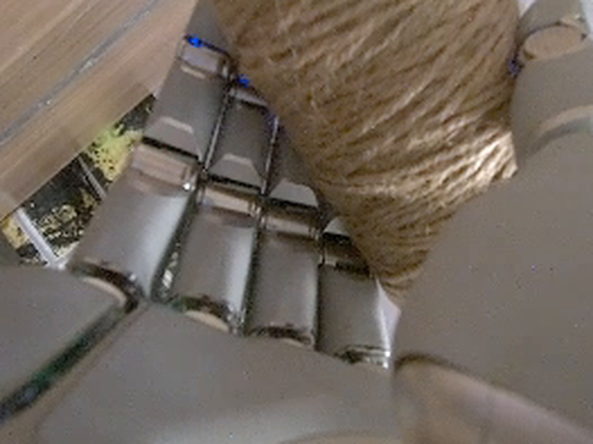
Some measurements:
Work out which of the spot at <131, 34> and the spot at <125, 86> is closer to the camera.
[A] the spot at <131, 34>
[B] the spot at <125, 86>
[A] the spot at <131, 34>

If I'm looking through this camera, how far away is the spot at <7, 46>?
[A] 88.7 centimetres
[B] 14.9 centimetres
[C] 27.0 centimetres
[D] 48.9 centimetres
[C] 27.0 centimetres

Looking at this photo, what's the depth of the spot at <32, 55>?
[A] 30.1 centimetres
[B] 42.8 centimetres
[A] 30.1 centimetres

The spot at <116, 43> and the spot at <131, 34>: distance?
1.5 centimetres

